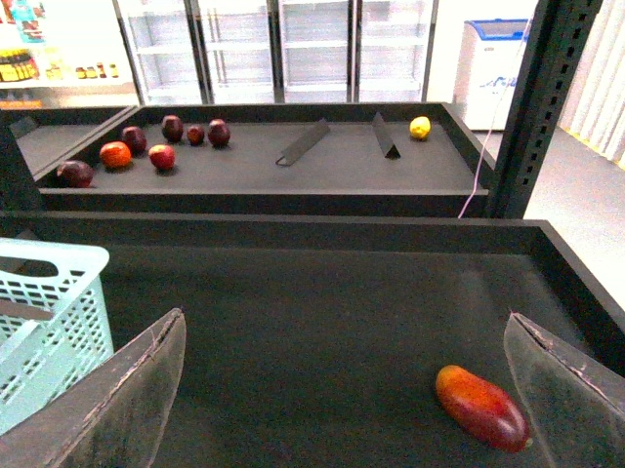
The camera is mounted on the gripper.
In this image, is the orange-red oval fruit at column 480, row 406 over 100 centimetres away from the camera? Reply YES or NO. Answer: NO.
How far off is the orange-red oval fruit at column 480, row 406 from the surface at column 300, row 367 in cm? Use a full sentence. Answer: Between the surface at column 300, row 367 and the orange-red oval fruit at column 480, row 406, the distance is 24.9 centimetres.
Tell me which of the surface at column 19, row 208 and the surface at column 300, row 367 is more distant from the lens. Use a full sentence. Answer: Of the surface at column 19, row 208 and the surface at column 300, row 367, the one farther from the camera is the surface at column 19, row 208.
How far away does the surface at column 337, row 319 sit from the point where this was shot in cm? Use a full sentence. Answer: Relative to the camera, the surface at column 337, row 319 sits at a depth of 65.9 centimetres.
